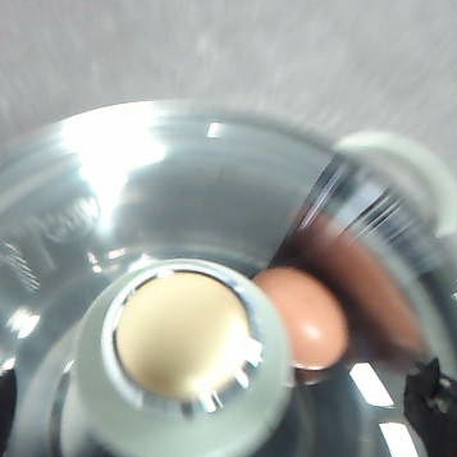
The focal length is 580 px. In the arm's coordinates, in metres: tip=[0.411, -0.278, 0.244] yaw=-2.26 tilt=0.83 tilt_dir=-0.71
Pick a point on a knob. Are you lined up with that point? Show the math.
Knob: pixel (182, 342)
Spot straight below the gripper: (210, 432)
Offset right in the image ≈ -0.008 m
Offset up in the image ≈ 0.023 m
Image right, in the arm's axes = (cos(yaw), sin(yaw)) = (cos(-2.26), sin(-2.26)) = (-0.636, -0.772)
Image up, in the arm's axes = (-sin(yaw), cos(yaw)) = (0.772, -0.636)
Move = offset right * image right + offset up * image up = -0.008 * (-0.636, -0.772) + 0.023 * (0.772, -0.636) = (0.023, -0.008) m
New position = tip + move = (0.411, -0.278) + (0.023, -0.008) = (0.434, -0.286) m
Distance to move = sqrt(0.023^2 + (-0.008)^2) = 0.024 m
Lined up (within 0.02 m)? 0.024 >= 0.02, so no
